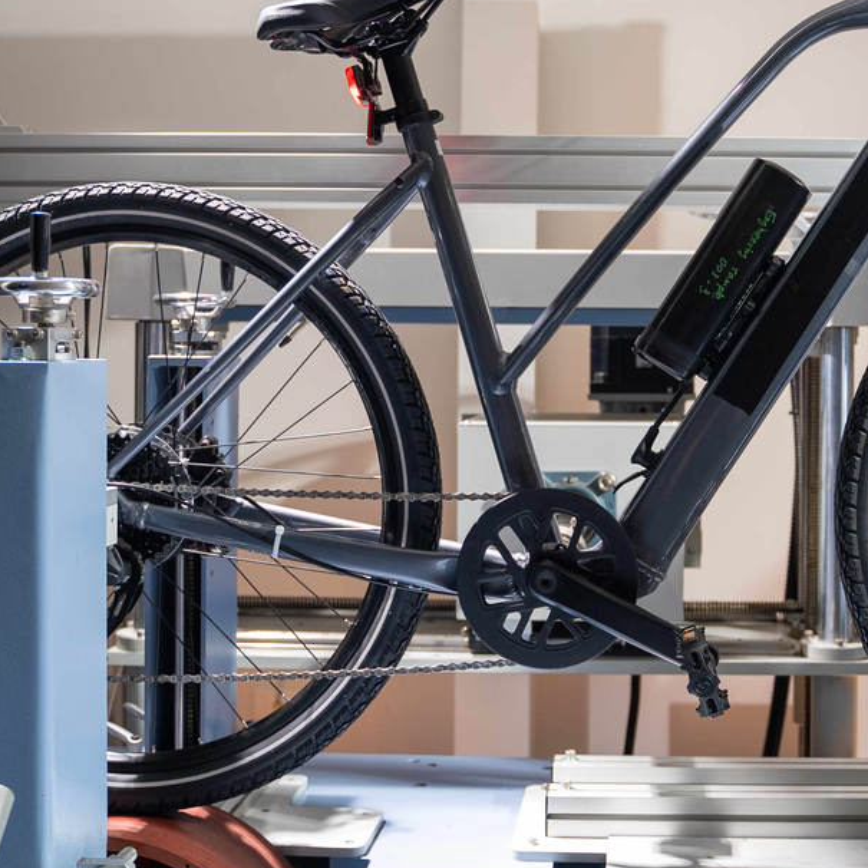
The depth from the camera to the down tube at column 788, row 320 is 180 centimeters.
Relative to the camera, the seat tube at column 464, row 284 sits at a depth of 188 centimeters.
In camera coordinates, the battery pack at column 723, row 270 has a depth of 178 centimeters.
